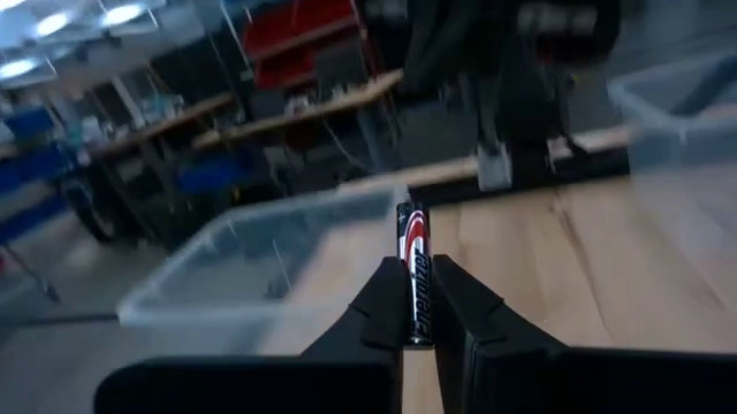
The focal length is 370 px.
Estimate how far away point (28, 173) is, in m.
3.15
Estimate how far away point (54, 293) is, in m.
3.07
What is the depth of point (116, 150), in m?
2.88
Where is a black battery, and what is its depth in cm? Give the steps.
Position in the image: (412, 217)
Edges: (413, 202), (415, 347)
Apparent size = √((415 − 413)² + (347 − 202)²) = 145 px
Real size ≈ 3.9 cm
Distance from the camera = focal length × real size / apparent size = 370 × 3.9 / 145 = 10.0 cm
